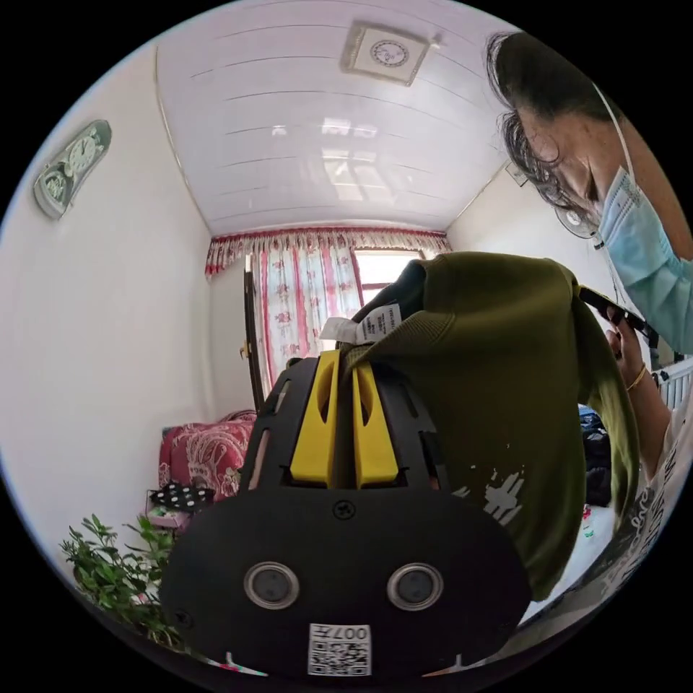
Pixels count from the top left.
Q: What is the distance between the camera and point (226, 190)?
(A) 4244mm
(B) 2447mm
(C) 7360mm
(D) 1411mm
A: (D) 1411mm
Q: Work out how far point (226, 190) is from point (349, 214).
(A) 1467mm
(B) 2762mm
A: (A) 1467mm
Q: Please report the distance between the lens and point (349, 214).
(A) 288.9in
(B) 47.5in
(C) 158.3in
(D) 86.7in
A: (D) 86.7in
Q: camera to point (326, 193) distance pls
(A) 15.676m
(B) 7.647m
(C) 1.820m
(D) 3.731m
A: (C) 1.820m
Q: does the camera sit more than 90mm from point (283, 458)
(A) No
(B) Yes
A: (A) No
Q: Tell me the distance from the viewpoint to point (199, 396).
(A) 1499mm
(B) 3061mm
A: (A) 1499mm
